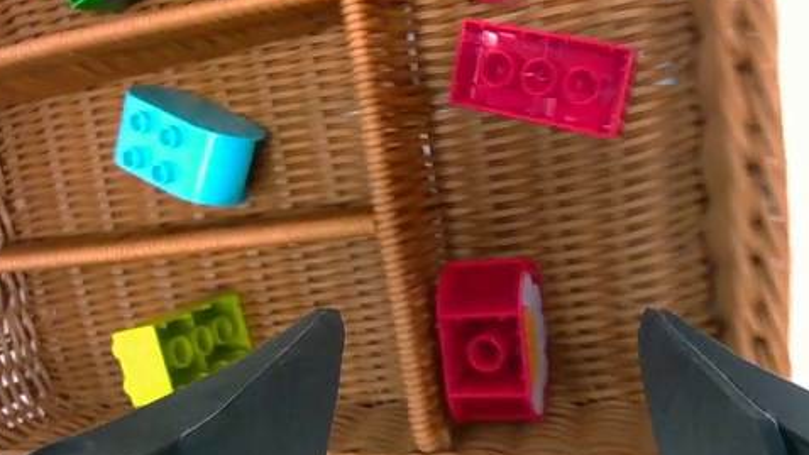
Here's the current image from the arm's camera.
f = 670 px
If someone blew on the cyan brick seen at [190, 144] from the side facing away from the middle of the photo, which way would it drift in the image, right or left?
Right
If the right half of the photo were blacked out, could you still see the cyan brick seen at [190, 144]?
Yes
